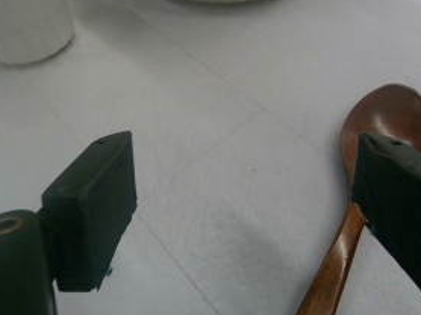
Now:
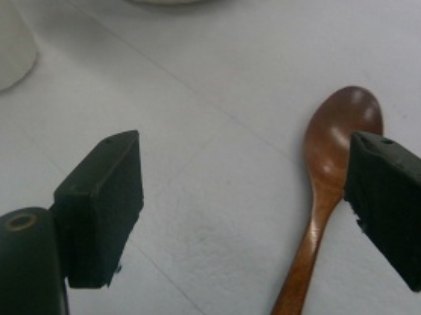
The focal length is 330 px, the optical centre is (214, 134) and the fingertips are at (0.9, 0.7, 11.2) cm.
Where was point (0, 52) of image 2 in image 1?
[37, 21]
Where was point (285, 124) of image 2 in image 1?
[319, 121]
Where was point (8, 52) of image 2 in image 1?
[45, 23]
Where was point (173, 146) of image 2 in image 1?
[198, 129]
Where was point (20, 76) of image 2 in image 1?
[53, 51]
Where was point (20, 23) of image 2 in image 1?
[61, 0]
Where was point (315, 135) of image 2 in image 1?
[353, 130]
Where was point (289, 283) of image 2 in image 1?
[318, 283]
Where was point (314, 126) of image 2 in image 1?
[351, 124]
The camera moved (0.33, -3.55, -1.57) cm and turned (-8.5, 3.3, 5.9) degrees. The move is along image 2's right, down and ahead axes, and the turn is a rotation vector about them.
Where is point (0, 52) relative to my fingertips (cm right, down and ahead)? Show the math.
In image 1: (37, 21)
Lens distortion: small
Corrected for the turn = (37, 21) rotated by (8.5, -3.3, -5.9) degrees = (-15, -20)
Disparity in y = -20 - 52 = -72 px
Pixels from centre = -20 - 134 = -154 px
Depth = (focal length · move down - pixels from centre · move ahead) / disparity = (330 · (-3.55) - (-154) · (-1.57)) / (-72) = (-1171.5 - 241.78) / (-72) = -1413.28 / (-72) = 19.6 cm
Right of the camera = (x - centre x) · depth / focal length = (0 - 214) · 19.6 / 330 = -12.7 cm
Down from the camera = (y - centre y) · depth / focal length = (52 - 134) · 19.6 / 330 = -4.9 cm
From the fingertips = (right, down, depth) - fingertips = (-12.7, -4.9, 19.6) - (0.9, 0.7, 11.2) = (-13.6, -5.6, 8.4) cm
Would closing now pinch that exact spot? no
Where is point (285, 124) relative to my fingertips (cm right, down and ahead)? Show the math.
In image 1: (319, 121)
Lens distortion: small
Corrected for the turn = (319, 121) rotated by (8.5, -3.3, -5.9) degrees = (296, 62)
Disparity in y = 62 - 124 = -62 px
Pixels from centre = 62 - 134 = -72 px
Depth = (focal length · move down - pixels from centre · move ahead) / disparity = (330 · (-3.55) - (-72) · (-1.57)) / (-62) = (-1171.5 - 113.04) / (-62) = -1284.54 / (-62) = 20.7 cm
Right of the camera = (x - centre x) · depth / focal length = (285 - 214) · 20.7 / 330 = 4.5 cm
Down from the camera = (y - centre y) · depth / focal length = (124 - 134) · 20.7 / 330 = -0.6 cm
From the fingertips = (right, down, depth) - fingertips = (4.5, -0.6, 20.7) - (0.9, 0.7, 11.2) = (3.6, -1.3, 9.5) cm
Would closing now pinch that exact spot? no
